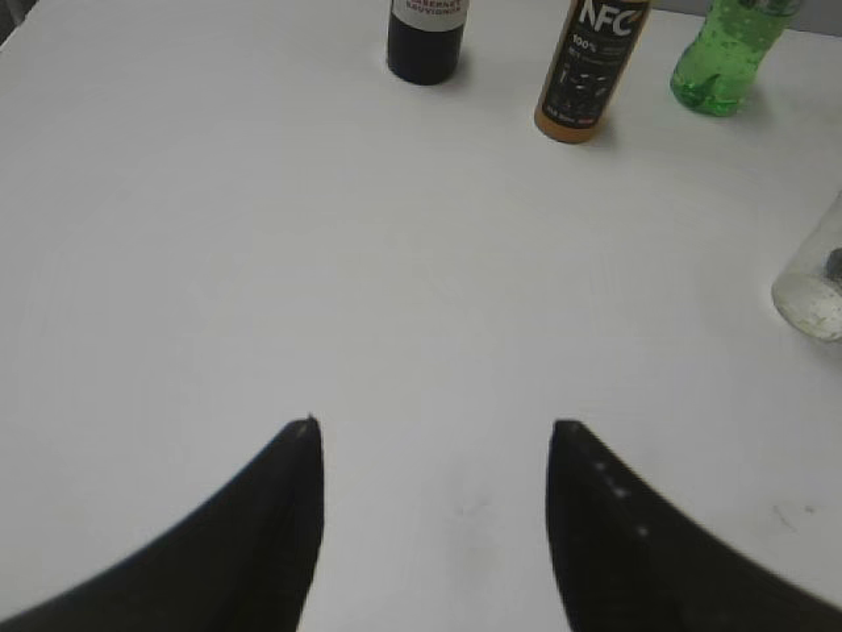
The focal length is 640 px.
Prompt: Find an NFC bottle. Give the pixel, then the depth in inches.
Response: [592, 67], 18.2 inches

